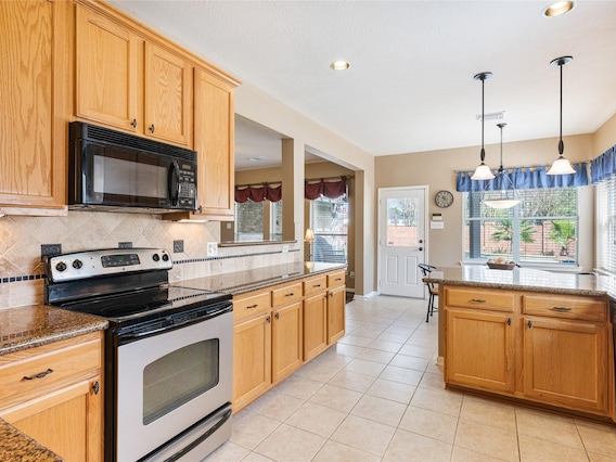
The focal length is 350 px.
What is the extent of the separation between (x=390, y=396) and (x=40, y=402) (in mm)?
2255

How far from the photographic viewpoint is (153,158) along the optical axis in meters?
1.96

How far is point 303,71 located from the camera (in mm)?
3085

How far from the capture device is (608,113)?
14.0 ft

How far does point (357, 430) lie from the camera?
225cm

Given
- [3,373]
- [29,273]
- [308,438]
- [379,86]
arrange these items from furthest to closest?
1. [379,86]
2. [308,438]
3. [29,273]
4. [3,373]

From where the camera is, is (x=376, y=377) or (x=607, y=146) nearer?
(x=376, y=377)

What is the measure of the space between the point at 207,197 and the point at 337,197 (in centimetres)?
463

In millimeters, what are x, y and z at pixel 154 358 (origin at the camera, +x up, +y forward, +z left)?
(-578, 1579, 698)

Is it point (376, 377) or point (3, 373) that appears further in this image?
point (376, 377)

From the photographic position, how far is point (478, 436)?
221 centimetres

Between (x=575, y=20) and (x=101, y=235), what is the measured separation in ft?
10.8

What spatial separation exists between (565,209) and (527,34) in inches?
148

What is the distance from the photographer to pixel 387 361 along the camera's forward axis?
133 inches

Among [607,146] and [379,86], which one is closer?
[379,86]

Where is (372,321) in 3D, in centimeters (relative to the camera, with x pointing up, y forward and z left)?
(-121, 478, -86)

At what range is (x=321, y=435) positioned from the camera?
7.17 feet

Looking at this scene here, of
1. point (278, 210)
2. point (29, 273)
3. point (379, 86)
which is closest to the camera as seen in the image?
point (29, 273)

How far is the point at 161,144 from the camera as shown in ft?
6.64

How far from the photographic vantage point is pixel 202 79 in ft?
7.68

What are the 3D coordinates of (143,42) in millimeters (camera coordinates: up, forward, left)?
(1060, 1957, 927)

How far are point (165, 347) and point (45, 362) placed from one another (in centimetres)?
49

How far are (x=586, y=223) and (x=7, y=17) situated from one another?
21.2 feet
